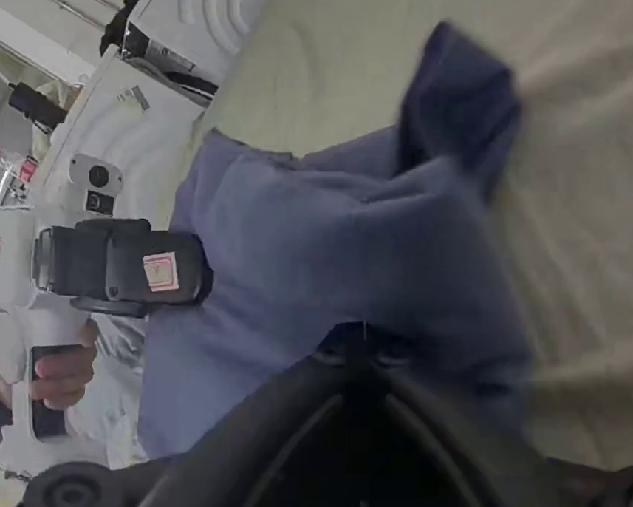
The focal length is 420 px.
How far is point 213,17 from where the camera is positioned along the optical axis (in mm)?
1103

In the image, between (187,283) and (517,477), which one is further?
(187,283)

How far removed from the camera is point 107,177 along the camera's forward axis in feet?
0.88

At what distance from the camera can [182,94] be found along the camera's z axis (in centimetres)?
110.7

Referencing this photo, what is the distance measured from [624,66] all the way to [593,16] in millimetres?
30

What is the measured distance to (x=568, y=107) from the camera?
11.1cm

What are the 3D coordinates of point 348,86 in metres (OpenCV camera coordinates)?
(0.020, -0.112, 0.266)

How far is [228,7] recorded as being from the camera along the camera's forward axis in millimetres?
1119

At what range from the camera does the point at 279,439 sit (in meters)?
0.07

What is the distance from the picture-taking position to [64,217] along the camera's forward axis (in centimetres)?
24.2

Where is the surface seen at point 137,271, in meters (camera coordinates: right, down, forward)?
(-0.092, 0.013, 0.208)

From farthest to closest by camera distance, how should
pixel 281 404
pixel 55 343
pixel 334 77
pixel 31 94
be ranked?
1. pixel 31 94
2. pixel 334 77
3. pixel 55 343
4. pixel 281 404

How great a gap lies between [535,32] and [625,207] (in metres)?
0.09

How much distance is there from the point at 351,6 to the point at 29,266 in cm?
33.1

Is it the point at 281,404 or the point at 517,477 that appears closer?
the point at 517,477

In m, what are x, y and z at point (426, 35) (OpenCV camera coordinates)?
(0.059, -0.118, 0.201)

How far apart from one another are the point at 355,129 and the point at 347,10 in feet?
0.60

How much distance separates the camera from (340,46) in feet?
1.01

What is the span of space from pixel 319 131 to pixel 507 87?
0.530 ft

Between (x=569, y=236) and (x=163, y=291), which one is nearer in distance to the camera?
(x=569, y=236)

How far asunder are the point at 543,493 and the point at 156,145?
3.891 feet

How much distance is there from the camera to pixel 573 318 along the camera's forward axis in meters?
0.09

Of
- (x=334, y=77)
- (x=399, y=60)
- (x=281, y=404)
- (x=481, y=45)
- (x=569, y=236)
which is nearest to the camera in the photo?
(x=281, y=404)
